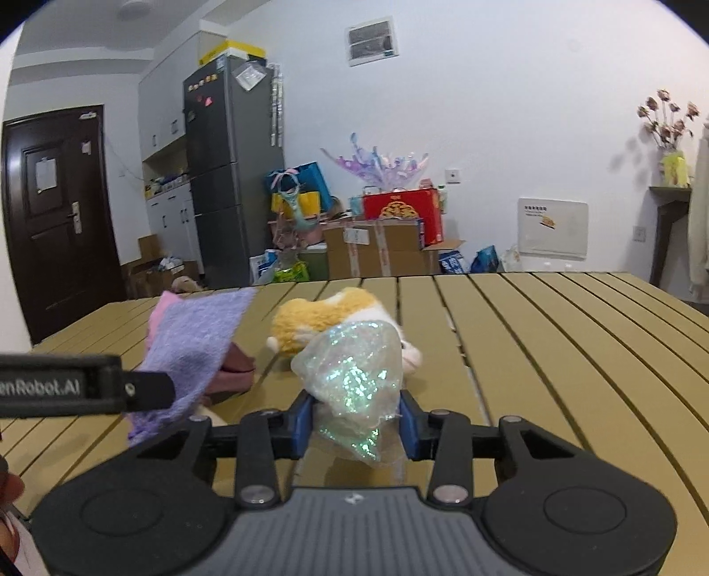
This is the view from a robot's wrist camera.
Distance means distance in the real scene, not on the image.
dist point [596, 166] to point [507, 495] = 208cm
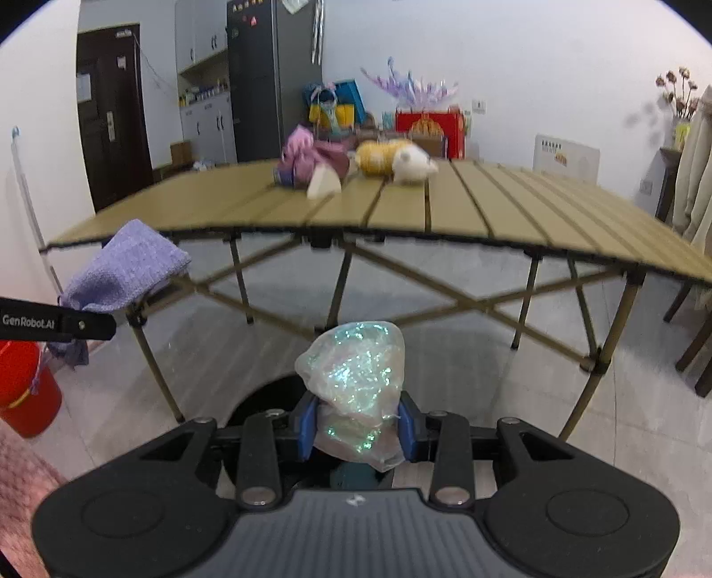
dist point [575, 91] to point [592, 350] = 198cm
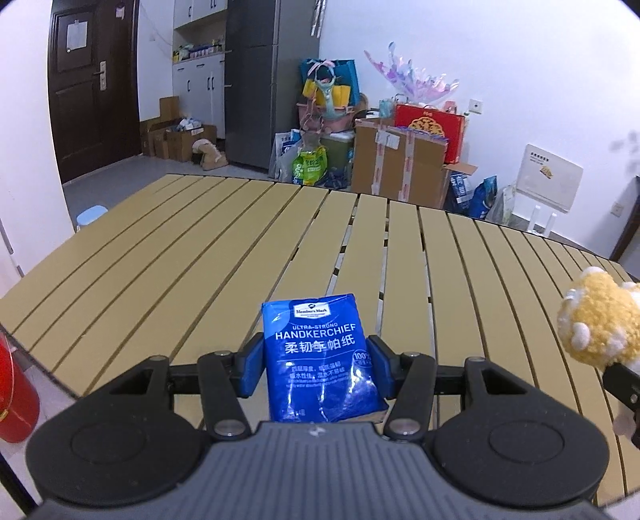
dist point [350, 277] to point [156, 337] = 23cm
